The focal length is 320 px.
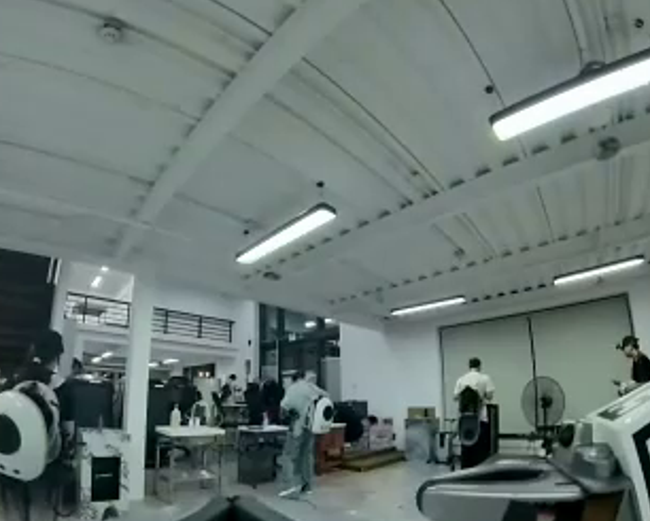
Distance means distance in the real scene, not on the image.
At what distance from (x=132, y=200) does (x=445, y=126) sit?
8.661 ft

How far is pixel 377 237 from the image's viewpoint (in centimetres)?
349.6

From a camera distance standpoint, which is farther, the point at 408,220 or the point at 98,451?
the point at 408,220

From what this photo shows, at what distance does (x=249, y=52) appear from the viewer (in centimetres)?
167.3

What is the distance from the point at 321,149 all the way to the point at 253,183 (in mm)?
663

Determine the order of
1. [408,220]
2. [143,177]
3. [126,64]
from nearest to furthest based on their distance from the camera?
[126,64]
[143,177]
[408,220]

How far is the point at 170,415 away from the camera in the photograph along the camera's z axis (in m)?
3.242

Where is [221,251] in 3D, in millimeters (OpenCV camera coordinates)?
(-1258, -137, 3882)

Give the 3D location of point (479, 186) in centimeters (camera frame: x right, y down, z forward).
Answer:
(133.5, -66.7, 286.2)

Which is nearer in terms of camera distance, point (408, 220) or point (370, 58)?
point (370, 58)

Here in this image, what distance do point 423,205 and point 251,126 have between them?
5.777ft

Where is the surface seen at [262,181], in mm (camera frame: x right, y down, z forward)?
(-511, -684, 2759)

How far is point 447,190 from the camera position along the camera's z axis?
304.4 centimetres

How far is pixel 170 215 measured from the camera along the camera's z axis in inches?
119.30

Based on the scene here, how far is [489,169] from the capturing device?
2.796 meters

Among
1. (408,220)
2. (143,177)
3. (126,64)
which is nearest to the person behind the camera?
(126,64)

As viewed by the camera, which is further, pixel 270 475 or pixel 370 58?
pixel 270 475

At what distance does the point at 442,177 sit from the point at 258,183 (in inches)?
62.47

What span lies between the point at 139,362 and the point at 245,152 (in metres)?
2.516

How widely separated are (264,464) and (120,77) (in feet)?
15.326

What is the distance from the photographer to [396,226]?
11.015ft

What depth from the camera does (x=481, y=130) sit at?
2386 mm

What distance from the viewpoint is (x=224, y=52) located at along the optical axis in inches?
64.75
